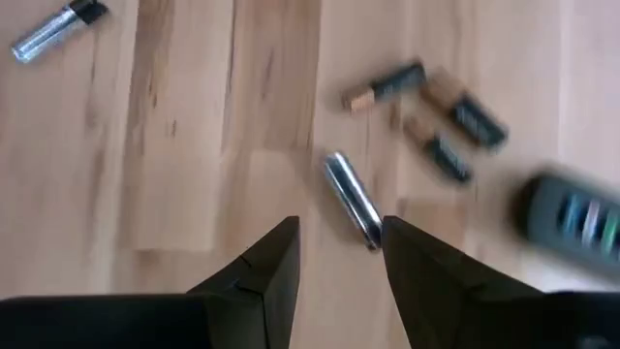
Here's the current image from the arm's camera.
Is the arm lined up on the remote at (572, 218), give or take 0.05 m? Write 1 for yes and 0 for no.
0
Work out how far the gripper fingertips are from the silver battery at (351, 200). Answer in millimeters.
43
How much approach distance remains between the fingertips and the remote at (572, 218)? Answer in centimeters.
3.5
